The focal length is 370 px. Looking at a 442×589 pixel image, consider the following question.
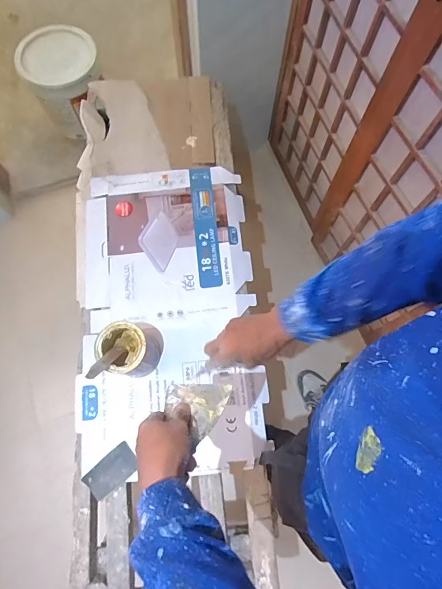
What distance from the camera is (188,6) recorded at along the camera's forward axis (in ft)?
3.563

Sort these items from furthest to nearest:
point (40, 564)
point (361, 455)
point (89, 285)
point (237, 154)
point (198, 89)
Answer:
point (237, 154) > point (40, 564) > point (198, 89) > point (89, 285) > point (361, 455)

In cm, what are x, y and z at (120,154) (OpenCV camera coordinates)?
(-30.0, -41.8, 109.5)

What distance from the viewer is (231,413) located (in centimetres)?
84.5

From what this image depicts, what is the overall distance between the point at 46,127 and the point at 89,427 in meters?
1.583

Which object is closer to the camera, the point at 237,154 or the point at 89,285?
the point at 89,285

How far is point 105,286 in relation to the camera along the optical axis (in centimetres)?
96.0

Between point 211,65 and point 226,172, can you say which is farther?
point 211,65

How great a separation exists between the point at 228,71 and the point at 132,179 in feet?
2.326

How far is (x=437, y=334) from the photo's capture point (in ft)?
0.945

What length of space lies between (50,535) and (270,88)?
1891 millimetres

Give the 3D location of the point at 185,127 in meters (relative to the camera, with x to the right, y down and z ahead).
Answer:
(-0.106, -0.501, 1.096)

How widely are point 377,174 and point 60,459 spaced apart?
1.464 meters

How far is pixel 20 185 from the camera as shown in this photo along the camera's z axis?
1723 millimetres

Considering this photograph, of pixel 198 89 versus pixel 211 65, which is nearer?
pixel 198 89

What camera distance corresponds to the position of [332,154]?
120.9 centimetres

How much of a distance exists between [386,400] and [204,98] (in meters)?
1.092

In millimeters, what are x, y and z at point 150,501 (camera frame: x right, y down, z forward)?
(-67, 198, 350)

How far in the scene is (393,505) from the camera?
0.693 ft

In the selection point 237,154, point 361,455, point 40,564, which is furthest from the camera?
point 237,154

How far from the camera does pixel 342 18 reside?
94.2cm

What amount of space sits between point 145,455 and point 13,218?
1.626 metres

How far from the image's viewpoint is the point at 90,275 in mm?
970
